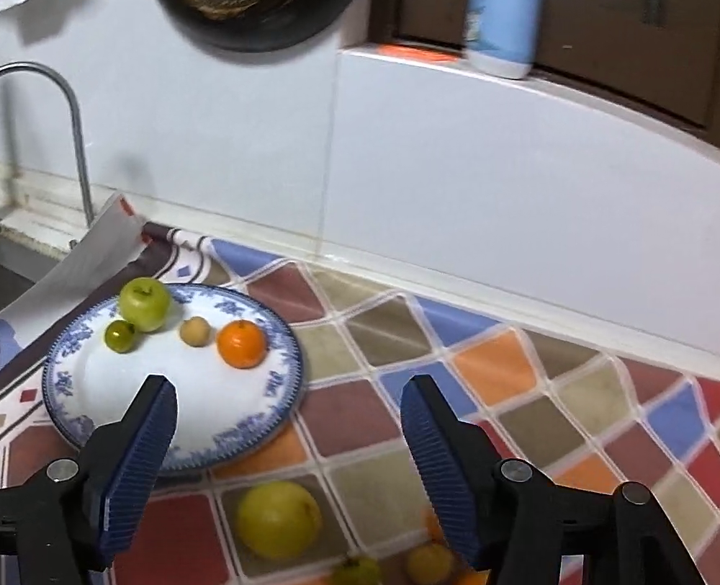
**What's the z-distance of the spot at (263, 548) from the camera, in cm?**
21.9

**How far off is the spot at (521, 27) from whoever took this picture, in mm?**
296

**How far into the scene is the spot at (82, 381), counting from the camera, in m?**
0.304

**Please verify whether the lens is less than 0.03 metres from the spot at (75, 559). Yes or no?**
no

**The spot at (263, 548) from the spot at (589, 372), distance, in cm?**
32.4

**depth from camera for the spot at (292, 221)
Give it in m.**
0.438

